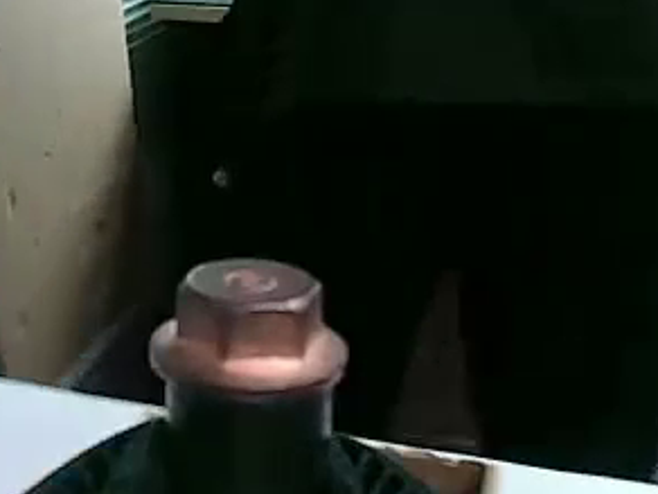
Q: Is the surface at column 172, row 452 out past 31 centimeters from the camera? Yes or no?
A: No
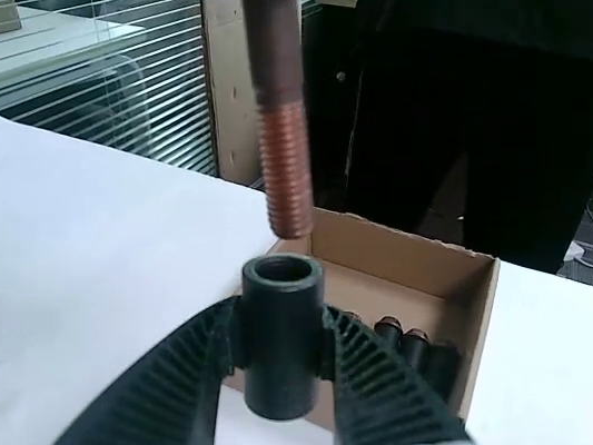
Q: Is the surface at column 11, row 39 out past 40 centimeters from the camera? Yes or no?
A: Yes
